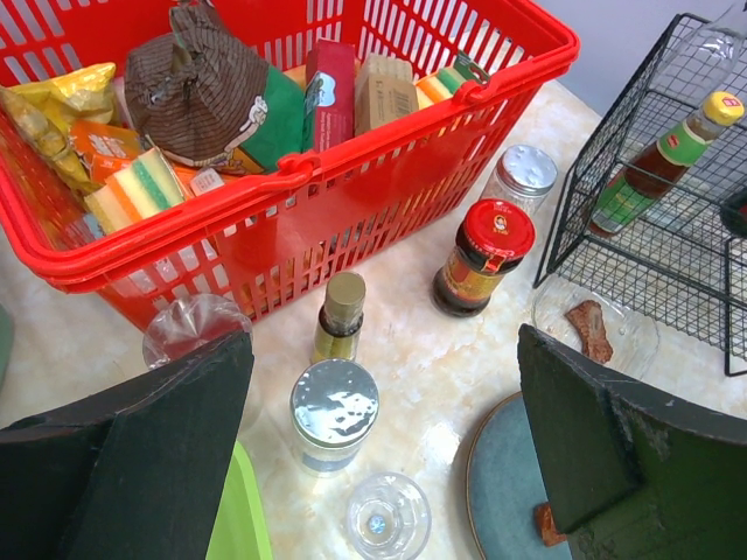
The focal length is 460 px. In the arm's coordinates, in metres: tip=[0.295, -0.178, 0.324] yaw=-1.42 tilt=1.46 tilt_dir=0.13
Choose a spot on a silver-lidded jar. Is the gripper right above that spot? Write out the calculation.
Silver-lidded jar: pixel (335, 393)
Going straight down, the gripper lands at: (335, 491)
Offset right in the image: about -0.010 m
Offset up in the image: about 0.036 m
Image right, in the arm's axes = (cos(yaw), sin(yaw)) = (cos(-1.42), sin(-1.42)) = (0.150, -0.989)
Image up, in the arm's axes = (-sin(yaw), cos(yaw)) = (0.989, 0.150)
Move = offset right * image right + offset up * image up = -0.010 * (0.150, -0.989) + 0.036 * (0.989, 0.150) = (0.034, 0.015) m
Goal = tip + move = (0.295, -0.178) + (0.034, 0.015) = (0.329, -0.163) m
Length of the move = sqrt(0.034^2 + 0.015^2) = 0.037 m
Lined up (within 0.02 m)? 0.037 >= 0.02, so no
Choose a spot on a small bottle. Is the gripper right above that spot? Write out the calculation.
Small bottle: pixel (341, 314)
Going straight down, the gripper lands at: (335, 491)
Offset right in the image: about -0.009 m
Offset up in the image: about 0.101 m
Image right, in the arm's axes = (cos(yaw), sin(yaw)) = (cos(-1.42), sin(-1.42)) = (0.150, -0.989)
Image up, in the arm's axes = (-sin(yaw), cos(yaw)) = (0.989, 0.150)
Move = offset right * image right + offset up * image up = -0.009 * (0.150, -0.989) + 0.101 * (0.989, 0.150) = (0.099, 0.024) m
Goal = tip + move = (0.295, -0.178) + (0.099, 0.024) = (0.394, -0.154) m
Length of the move = sqrt(0.099^2 + 0.024^2) = 0.102 m
Lined up (within 0.02 m)? 0.102 >= 0.02, so no
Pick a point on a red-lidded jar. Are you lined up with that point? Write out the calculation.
Red-lidded jar: pixel (496, 230)
Going straight down, the gripper lands at: (335, 491)
Offset right in the image: about 0.125 m
Offset up in the image: about 0.197 m
Image right, in the arm's axes = (cos(yaw), sin(yaw)) = (cos(-1.42), sin(-1.42)) = (0.150, -0.989)
Image up, in the arm's axes = (-sin(yaw), cos(yaw)) = (0.989, 0.150)
Move = offset right * image right + offset up * image up = 0.125 * (0.150, -0.989) + 0.197 * (0.989, 0.150) = (0.214, -0.094) m
Goal = tip + move = (0.295, -0.178) + (0.214, -0.094) = (0.509, -0.272) m
Length of the move = sqrt(0.214^2 + (-0.094)^2) = 0.234 m
Lined up (within 0.02 m)? 0.234 >= 0.02, so no
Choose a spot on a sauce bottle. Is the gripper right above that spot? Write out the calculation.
Sauce bottle: pixel (649, 175)
Going straight down, the gripper lands at: (335, 491)
Offset right in the image: about 0.294 m
Offset up in the image: about 0.278 m
Image right, in the arm's axes = (cos(yaw), sin(yaw)) = (cos(-1.42), sin(-1.42)) = (0.150, -0.989)
Image up, in the arm's axes = (-sin(yaw), cos(yaw)) = (0.989, 0.150)
Move = offset right * image right + offset up * image up = 0.294 * (0.150, -0.989) + 0.278 * (0.989, 0.150) = (0.319, -0.249) m
Goal = tip + move = (0.295, -0.178) + (0.319, -0.249) = (0.614, -0.427) m
Length of the move = sqrt(0.319^2 + (-0.249)^2) = 0.405 m
Lined up (within 0.02 m)? 0.405 >= 0.02, so no
